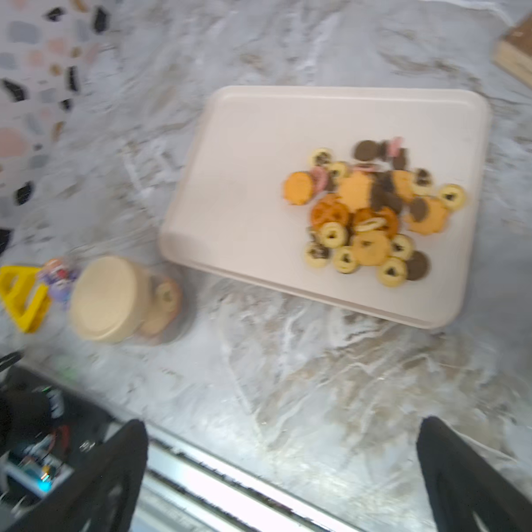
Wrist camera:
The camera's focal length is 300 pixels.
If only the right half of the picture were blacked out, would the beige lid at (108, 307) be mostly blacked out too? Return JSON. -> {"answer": "no"}
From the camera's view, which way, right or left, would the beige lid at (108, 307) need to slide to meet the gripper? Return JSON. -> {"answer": "right"}
